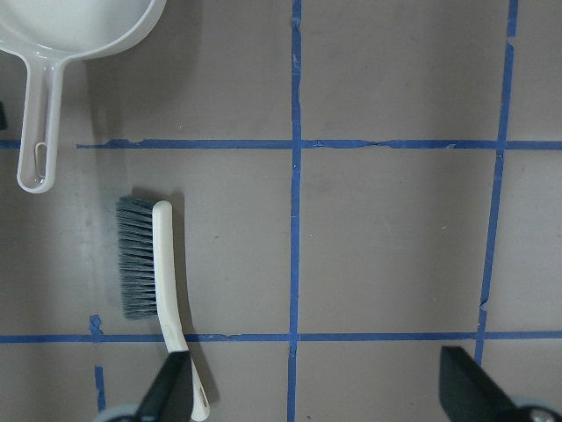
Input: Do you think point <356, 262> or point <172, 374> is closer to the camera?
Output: point <172, 374>
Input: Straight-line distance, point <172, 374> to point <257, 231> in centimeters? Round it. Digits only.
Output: 36
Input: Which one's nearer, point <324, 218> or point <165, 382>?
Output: point <165, 382>
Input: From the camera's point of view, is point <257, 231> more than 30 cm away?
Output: Yes.
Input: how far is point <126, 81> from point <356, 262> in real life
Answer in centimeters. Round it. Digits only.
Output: 33
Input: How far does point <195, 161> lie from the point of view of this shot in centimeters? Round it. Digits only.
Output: 47
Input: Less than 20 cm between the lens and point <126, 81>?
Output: No.
